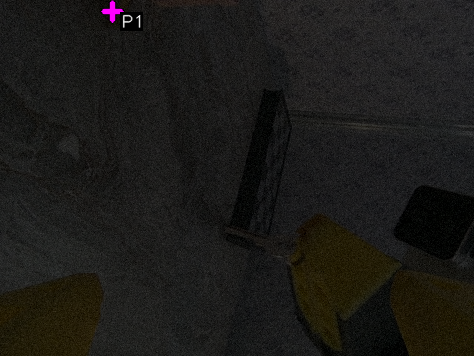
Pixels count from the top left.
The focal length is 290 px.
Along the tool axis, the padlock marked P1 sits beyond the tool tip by 19 cm.
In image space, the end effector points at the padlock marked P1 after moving up.
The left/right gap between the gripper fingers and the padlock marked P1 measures 10 cm to the left.
